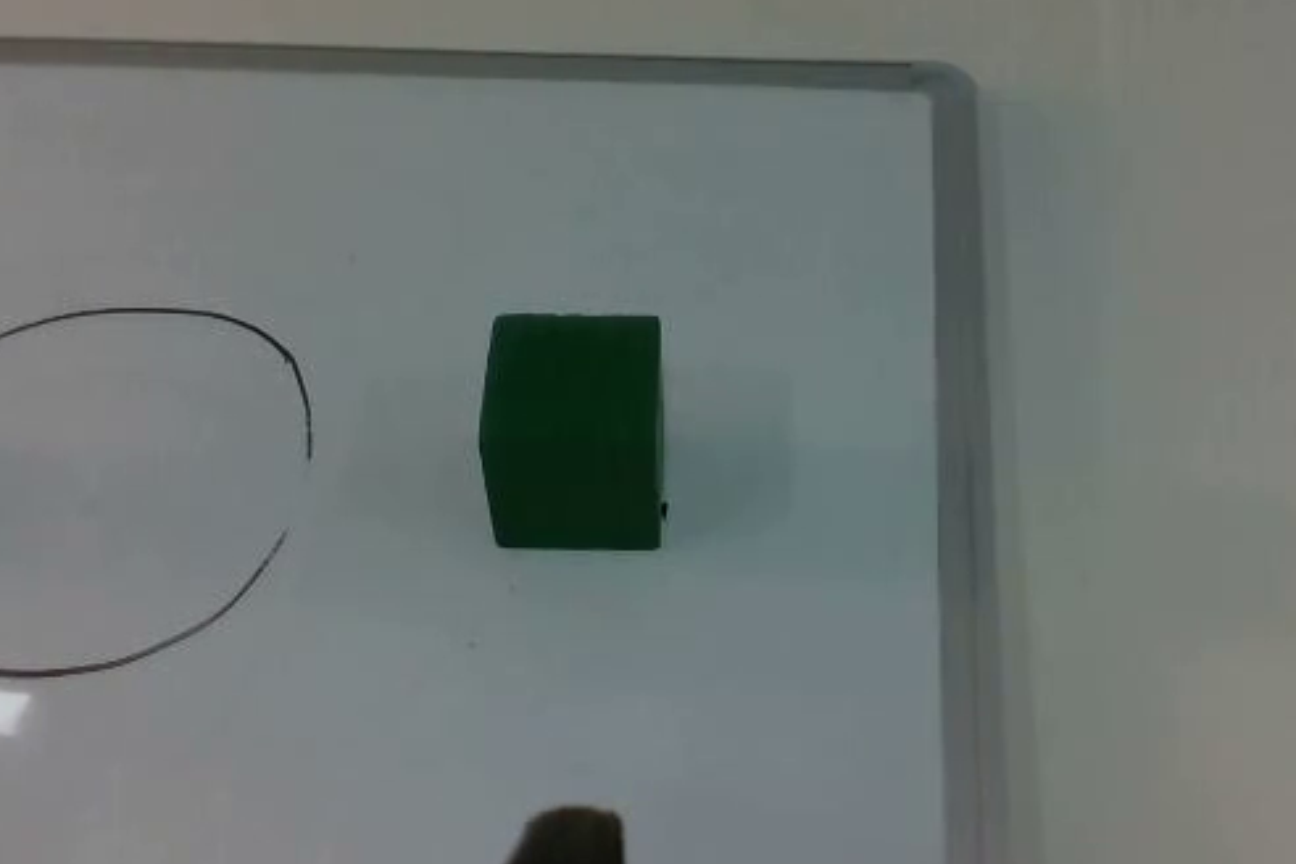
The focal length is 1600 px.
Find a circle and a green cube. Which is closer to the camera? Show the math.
Circle: at (93, 314), depth: about 54.2 cm
Green cube: at (570, 435), depth: about 43.4 cm
Compare the depths: 43.4 < 54.2
Closer to the camera: green cube
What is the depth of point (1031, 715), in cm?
43.8
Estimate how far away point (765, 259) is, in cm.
55.1
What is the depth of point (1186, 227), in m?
0.56
